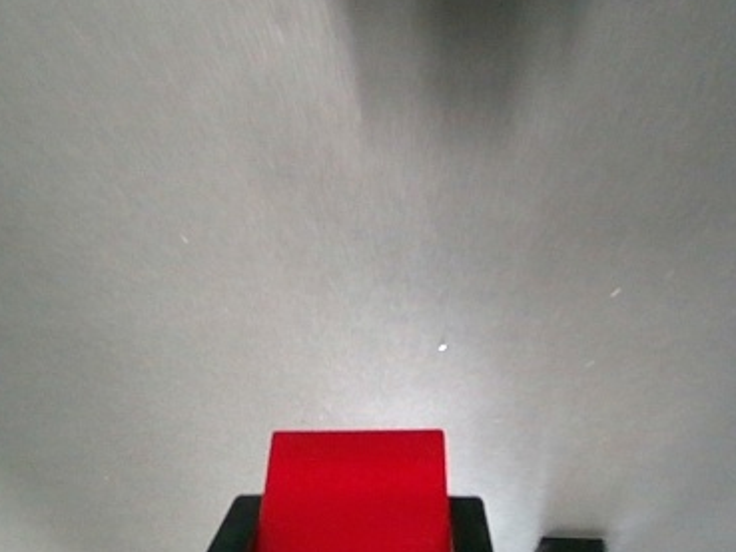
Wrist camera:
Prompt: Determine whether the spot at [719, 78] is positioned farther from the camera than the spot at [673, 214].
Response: no

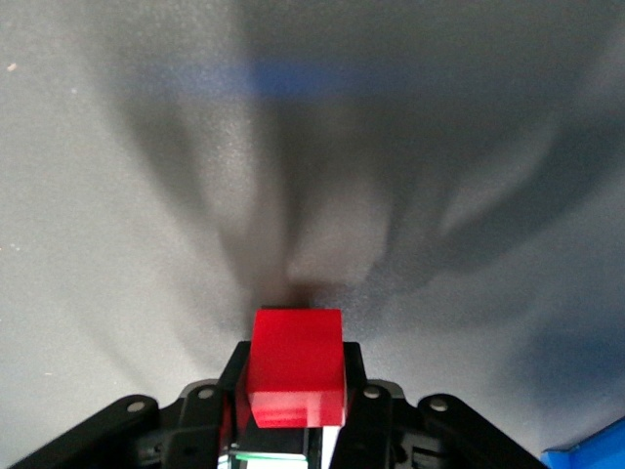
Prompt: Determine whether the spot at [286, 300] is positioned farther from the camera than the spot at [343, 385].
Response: yes

